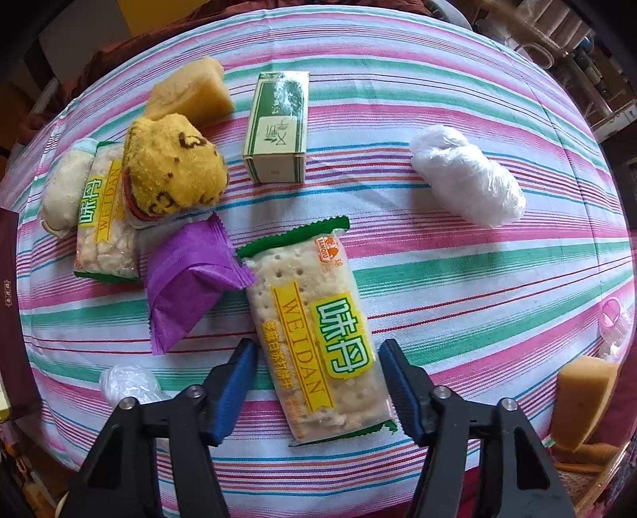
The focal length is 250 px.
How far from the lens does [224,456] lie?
130mm

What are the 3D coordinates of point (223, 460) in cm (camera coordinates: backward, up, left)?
(-12.9, -14.0, 7.0)

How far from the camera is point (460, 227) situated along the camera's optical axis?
145 millimetres

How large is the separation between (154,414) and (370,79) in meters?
0.26

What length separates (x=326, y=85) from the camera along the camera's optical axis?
0.519 feet

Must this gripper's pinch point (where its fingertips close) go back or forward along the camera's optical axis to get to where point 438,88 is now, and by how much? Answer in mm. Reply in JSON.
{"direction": "forward", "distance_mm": 29}

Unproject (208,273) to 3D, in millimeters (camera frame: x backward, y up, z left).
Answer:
(-101, -2, 49)

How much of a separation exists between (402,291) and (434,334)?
0.04 meters

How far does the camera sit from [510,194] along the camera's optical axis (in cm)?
11.1

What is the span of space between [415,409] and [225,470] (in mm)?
158

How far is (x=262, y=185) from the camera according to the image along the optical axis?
14.9 centimetres

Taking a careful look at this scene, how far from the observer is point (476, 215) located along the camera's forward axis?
0.421ft

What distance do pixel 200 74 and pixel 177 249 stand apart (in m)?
0.13

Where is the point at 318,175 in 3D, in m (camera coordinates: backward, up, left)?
(-0.149, 0.060, 0.000)

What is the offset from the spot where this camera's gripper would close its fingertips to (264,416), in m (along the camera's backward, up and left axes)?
(-0.004, -0.058, 0.036)

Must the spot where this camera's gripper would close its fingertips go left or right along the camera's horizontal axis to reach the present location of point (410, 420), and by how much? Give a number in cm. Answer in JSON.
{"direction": "right", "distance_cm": 3.1}

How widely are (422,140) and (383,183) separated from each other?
0.132 feet

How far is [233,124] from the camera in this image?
15.4 cm

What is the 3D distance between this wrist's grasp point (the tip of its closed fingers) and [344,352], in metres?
0.02

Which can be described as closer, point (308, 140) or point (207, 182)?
point (207, 182)

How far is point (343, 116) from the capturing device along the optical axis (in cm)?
15.4

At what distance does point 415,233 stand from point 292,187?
0.08 meters

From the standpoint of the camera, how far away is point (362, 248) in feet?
0.47
